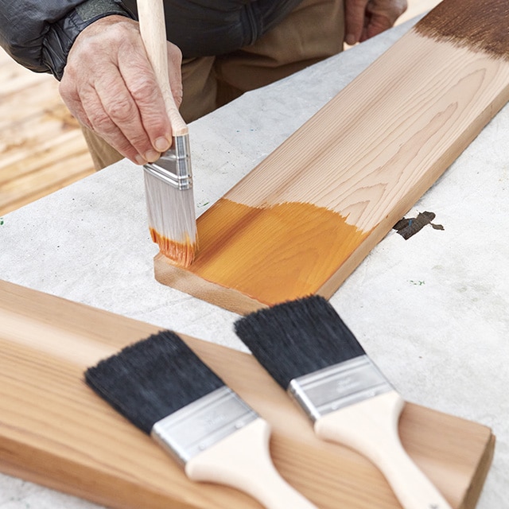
<question>The paintbrush at [193, 417] width (metres)? Leave out the unit.</question>
<answer>0.05</answer>
<question>How far away does the wooden paintbrush handle at [382, 448] sit from the point where this was shot (metres)? Leave out the unit.</question>
<answer>0.62</answer>
